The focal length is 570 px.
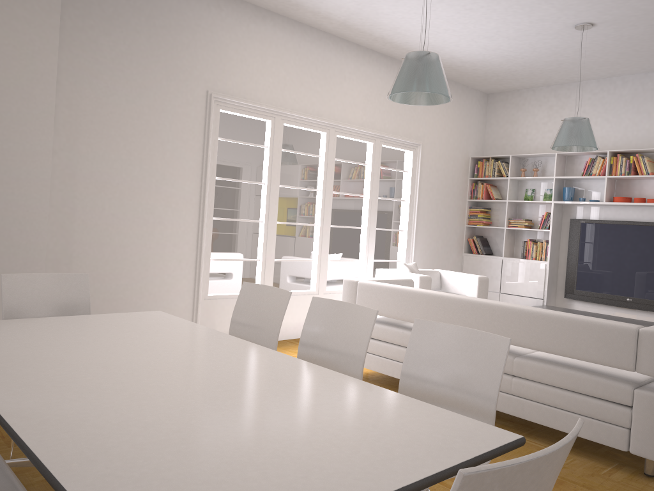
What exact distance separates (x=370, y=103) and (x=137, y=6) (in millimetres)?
3033

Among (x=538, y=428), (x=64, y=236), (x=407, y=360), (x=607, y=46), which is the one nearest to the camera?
(x=407, y=360)

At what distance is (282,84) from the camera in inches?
239

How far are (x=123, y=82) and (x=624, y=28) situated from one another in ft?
16.1

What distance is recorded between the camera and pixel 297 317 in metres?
6.42

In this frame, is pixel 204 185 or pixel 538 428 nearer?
pixel 538 428

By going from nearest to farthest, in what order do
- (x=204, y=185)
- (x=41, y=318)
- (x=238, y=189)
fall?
(x=41, y=318) < (x=204, y=185) < (x=238, y=189)

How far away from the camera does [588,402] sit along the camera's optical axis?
3.45 metres

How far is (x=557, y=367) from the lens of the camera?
142 inches

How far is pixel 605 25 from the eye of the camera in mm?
5700

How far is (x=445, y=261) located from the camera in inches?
327

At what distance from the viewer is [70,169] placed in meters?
4.65

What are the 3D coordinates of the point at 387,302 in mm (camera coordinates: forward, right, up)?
(4643, 495, -566)

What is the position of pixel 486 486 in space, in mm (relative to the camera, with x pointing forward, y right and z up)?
(976, 275, -436)

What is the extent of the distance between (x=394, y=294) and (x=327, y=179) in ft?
7.76

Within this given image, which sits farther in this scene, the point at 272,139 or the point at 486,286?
the point at 486,286

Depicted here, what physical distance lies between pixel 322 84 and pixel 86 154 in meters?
2.81

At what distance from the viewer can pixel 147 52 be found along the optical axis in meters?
5.04

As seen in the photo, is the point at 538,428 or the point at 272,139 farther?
the point at 272,139

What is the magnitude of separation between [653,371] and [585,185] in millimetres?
4877

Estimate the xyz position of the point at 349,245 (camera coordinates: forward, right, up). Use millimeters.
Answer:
(6989, 280, -142)

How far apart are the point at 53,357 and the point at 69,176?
2.77 metres

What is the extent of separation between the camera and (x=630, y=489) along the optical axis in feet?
10.1
